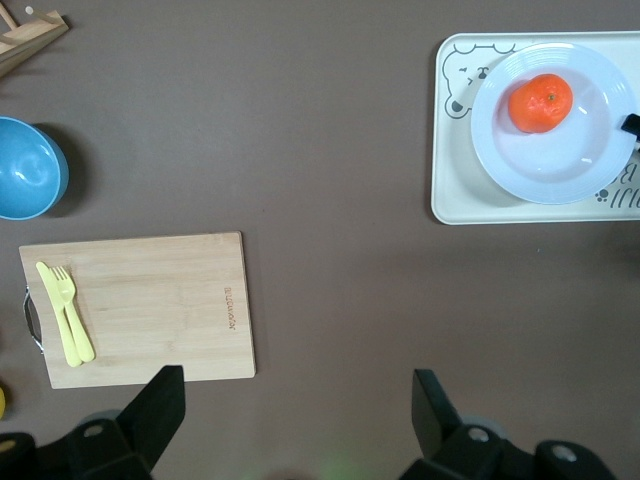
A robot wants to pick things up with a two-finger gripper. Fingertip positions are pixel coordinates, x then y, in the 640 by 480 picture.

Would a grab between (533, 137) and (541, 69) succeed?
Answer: Yes

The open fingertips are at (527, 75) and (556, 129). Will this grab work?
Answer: Yes

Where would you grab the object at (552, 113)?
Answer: [[534, 70], [542, 137]]

